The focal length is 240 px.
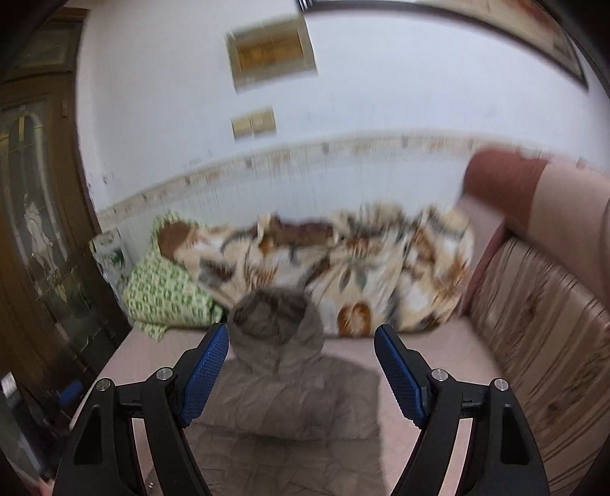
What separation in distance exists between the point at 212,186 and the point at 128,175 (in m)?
0.55

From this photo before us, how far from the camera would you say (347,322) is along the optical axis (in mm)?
690

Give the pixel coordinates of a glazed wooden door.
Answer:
(34, 229)

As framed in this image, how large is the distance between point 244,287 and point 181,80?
931 millimetres

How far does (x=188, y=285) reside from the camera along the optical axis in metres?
0.73

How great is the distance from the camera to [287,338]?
675 mm

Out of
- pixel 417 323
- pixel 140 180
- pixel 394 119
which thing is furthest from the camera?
pixel 140 180

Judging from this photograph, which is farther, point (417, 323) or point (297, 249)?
point (297, 249)

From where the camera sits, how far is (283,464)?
0.36 m

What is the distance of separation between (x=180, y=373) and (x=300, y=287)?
25.49 inches

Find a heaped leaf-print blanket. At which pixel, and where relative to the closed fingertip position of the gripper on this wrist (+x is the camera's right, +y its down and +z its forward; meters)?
(343,263), offset (0.132, -0.033, 0.598)

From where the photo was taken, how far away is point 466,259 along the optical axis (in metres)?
0.60

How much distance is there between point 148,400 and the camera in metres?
0.05

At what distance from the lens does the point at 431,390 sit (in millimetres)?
64

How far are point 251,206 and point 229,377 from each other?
2.137 feet

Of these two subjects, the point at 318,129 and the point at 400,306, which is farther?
the point at 318,129

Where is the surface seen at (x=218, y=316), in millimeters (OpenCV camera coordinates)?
(-281, 182, 753)

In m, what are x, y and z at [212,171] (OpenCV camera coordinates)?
(-0.366, -0.379, 0.873)

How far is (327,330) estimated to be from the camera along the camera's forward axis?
0.72 metres
